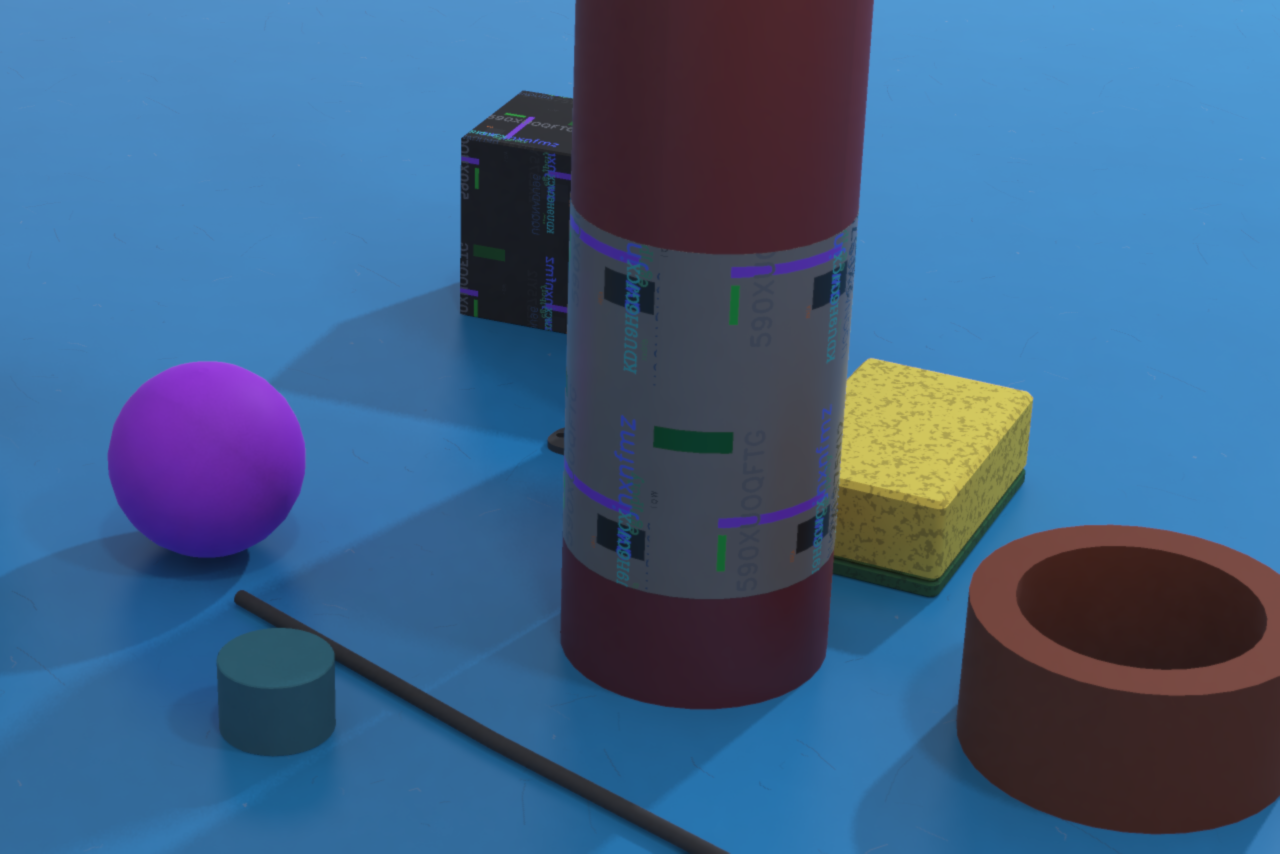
the cylinder at pixel (x=276, y=691) depth value (mm): 837
distance camera to the sponge at pixel (x=923, y=472) (mm): 953
farther one between the ball at pixel (x=206, y=459) and the surface at (x=558, y=352): surface at (x=558, y=352)
depth offset the surface at (x=907, y=422) relative to the surface at (x=698, y=13) (mm): 207
the cylinder at pixel (x=276, y=691) to the surface at (x=543, y=657) dist (mm): 103
depth to the surface at (x=543, y=657) (mm): 906
depth at the surface at (x=776, y=626) (mm): 875
the ball at pixel (x=206, y=459) / the sponge at pixel (x=923, y=472) distance (mm): 242
